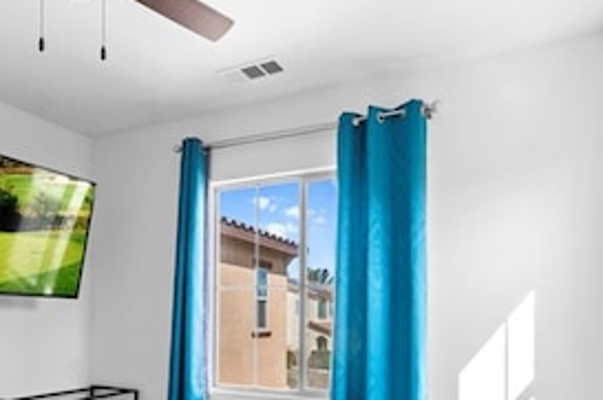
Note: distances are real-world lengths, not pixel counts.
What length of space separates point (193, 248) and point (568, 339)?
214 centimetres

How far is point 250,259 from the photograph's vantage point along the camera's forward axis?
11.9 feet

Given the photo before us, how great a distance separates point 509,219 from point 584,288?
48cm

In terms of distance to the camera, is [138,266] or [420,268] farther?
[138,266]

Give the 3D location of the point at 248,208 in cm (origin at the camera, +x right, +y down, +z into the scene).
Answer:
(-36, 9, 369)

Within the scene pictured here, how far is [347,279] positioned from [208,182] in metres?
1.22

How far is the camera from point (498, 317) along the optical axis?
2.87 metres

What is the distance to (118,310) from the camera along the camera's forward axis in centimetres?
388

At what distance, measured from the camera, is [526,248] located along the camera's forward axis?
9.46 ft

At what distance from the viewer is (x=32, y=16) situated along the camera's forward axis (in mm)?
2621

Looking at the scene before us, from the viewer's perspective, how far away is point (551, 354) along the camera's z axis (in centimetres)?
273

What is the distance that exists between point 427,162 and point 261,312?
1.35 metres

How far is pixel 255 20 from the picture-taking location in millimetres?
2749

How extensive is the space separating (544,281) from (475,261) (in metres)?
0.33

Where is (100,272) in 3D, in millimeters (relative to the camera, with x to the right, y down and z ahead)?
(-1501, 558, 3993)

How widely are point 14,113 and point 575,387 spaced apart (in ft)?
11.9

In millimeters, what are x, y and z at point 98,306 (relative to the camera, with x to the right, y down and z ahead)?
(-1520, 801, 3959)

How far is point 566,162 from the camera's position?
289 cm

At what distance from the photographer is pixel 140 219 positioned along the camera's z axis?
3.92 meters

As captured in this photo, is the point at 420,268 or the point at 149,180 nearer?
the point at 420,268

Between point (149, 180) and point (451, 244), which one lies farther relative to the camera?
point (149, 180)
